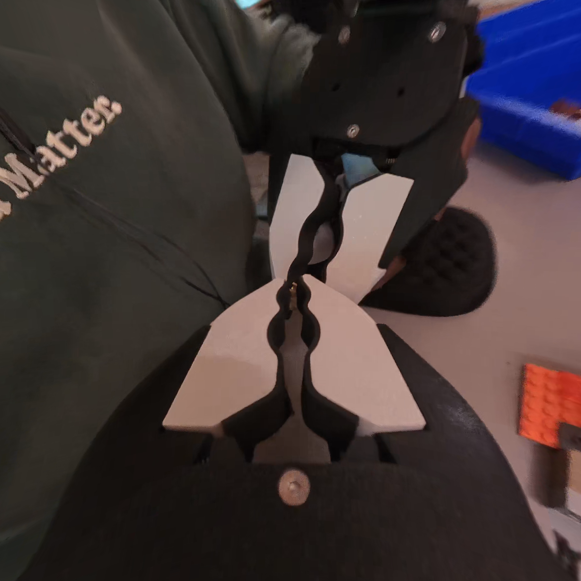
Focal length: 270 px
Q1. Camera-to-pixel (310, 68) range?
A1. 13.3 centimeters

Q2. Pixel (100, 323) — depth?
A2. 15.4 centimeters

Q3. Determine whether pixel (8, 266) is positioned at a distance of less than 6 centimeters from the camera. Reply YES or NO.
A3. NO

